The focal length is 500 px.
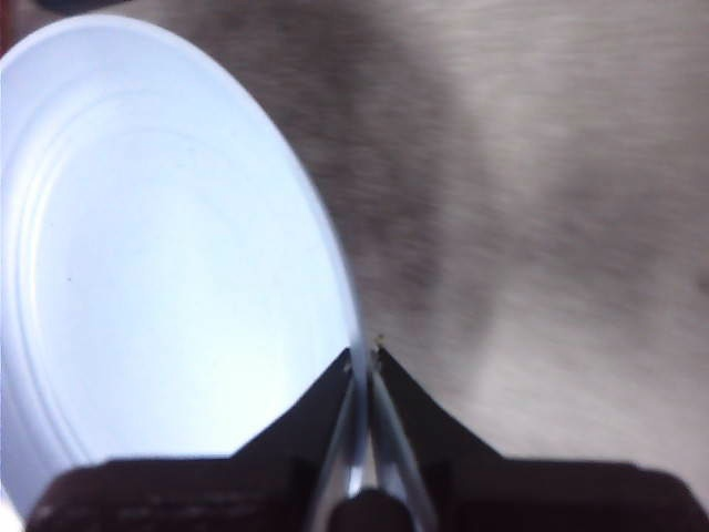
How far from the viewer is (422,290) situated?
170 mm

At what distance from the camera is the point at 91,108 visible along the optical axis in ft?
0.547

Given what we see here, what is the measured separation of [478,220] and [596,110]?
0.146 ft

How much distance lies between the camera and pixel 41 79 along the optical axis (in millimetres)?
161

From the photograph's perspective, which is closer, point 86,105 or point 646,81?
point 646,81

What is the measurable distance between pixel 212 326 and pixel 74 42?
0.316 ft

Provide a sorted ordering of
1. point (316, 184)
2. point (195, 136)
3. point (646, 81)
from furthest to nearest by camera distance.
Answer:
point (316, 184) > point (195, 136) > point (646, 81)

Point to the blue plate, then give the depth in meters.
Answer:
(166, 277), 0.176 meters

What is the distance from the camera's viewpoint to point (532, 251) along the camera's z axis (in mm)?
152

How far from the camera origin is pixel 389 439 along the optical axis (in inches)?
3.82

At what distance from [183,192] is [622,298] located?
139mm

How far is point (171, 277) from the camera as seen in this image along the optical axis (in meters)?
0.176

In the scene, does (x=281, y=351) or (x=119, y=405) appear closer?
(x=281, y=351)

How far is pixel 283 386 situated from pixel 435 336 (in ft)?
0.175

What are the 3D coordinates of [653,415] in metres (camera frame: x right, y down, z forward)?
(0.082, 0.043, 0.142)

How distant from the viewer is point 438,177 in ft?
0.535

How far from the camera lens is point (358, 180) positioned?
0.580ft

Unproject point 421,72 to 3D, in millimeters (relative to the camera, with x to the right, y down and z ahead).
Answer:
(19, -62, 161)
